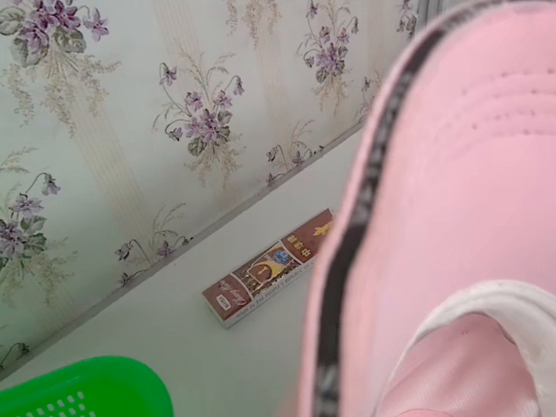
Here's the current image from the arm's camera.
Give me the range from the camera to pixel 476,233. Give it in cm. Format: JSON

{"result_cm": 11.5}

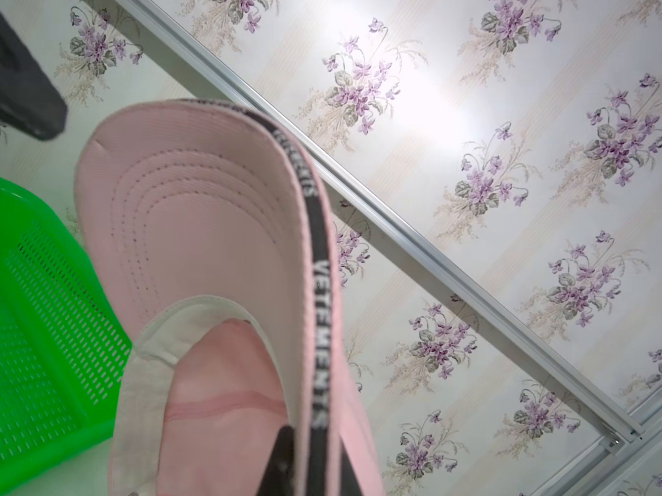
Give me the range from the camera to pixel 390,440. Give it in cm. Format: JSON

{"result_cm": 59.1}

